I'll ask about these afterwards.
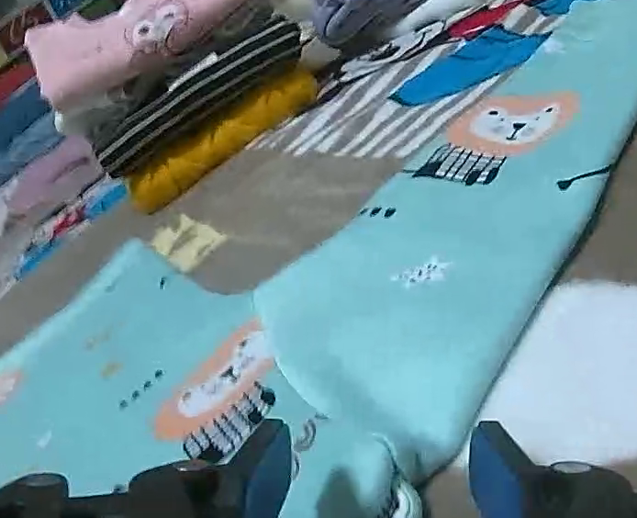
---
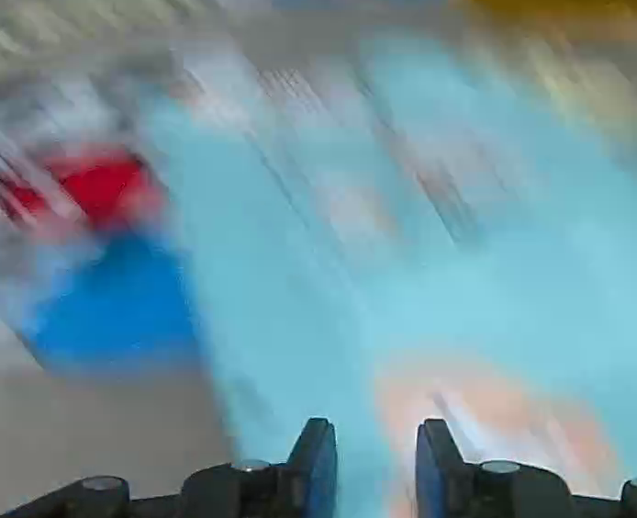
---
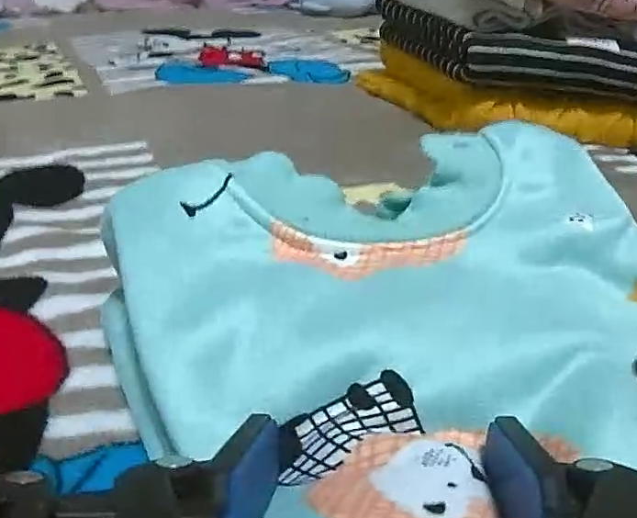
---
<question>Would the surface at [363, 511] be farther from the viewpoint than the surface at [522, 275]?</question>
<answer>no</answer>
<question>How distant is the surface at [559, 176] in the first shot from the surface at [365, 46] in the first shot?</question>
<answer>about 43.0 cm</answer>
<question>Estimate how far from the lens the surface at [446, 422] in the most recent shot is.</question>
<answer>about 15.5 cm</answer>
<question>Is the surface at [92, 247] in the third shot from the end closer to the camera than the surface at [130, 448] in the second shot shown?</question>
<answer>no</answer>
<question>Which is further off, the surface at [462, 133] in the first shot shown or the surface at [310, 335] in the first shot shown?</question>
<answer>the surface at [462, 133] in the first shot shown</answer>
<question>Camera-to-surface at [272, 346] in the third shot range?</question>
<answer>about 17.3 cm</answer>
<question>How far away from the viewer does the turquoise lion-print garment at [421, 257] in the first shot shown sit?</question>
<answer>about 24.7 cm</answer>
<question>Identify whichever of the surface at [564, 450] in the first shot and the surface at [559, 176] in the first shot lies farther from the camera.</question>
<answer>the surface at [559, 176] in the first shot</answer>
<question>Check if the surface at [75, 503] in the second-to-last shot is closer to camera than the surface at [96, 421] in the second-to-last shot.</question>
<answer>yes</answer>
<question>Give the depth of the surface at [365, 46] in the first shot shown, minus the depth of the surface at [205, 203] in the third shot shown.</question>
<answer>42.1 cm</answer>
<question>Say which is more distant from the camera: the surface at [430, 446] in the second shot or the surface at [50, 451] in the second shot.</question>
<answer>the surface at [50, 451] in the second shot</answer>
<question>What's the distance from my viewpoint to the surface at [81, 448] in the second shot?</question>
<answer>about 20.5 cm</answer>
